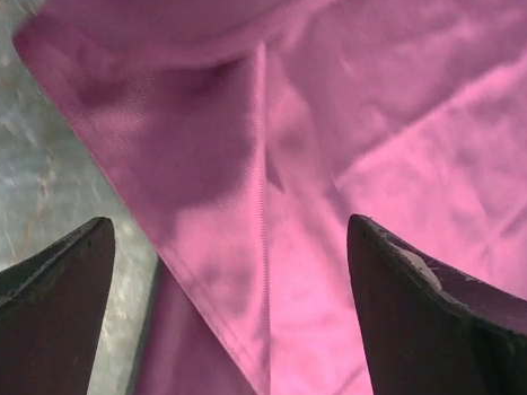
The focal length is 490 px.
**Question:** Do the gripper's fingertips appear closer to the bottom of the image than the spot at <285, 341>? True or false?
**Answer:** False.

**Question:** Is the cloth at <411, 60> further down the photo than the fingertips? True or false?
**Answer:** False.

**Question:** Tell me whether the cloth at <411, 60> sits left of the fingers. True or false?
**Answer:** False.

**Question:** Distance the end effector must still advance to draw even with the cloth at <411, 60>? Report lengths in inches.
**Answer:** 4.0 in.

